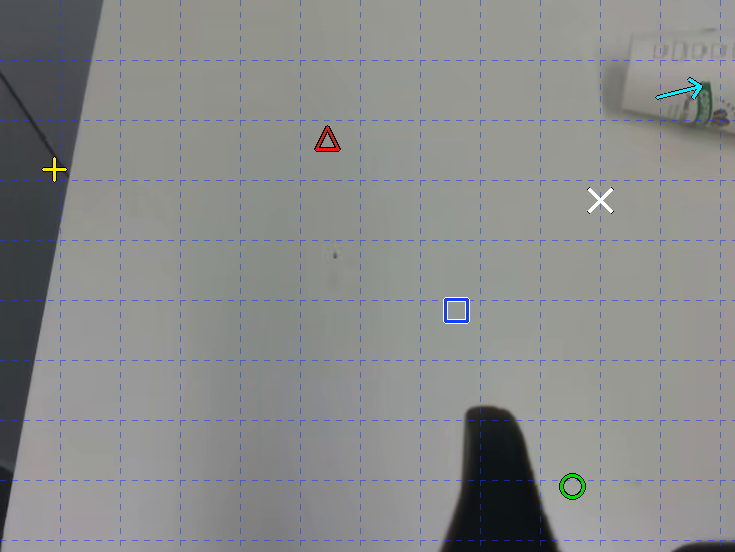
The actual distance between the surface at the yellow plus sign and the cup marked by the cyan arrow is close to 0.922 m.
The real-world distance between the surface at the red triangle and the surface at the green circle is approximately 0.333 m.
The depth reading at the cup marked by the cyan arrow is 0.583 m.
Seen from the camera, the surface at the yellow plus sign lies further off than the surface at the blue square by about 0.592 m.
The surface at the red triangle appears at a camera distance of 0.639 m.
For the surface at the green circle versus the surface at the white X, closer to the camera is the surface at the green circle.
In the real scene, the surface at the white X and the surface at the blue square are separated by 0.149 m, point to point.
